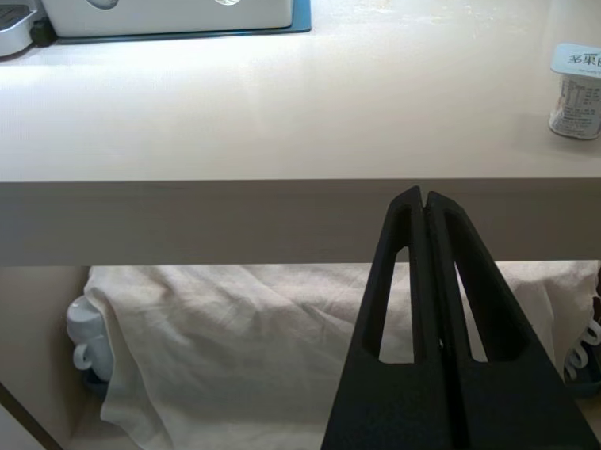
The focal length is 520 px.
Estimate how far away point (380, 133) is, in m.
0.451
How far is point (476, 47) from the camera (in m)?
0.588
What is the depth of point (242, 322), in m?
0.728
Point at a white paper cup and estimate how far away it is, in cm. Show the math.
Position in the image: (578, 116)
Edge pixels: (572, 137), (589, 78)
Size in the image = sqrt((589 - 572)**2 + (137 - 78)**2) = 61 px
True size ~ 5.2 cm
Distance from the camera = focal length * true size / size in the image = 520 * 5.2 / 61 = 44.3 cm
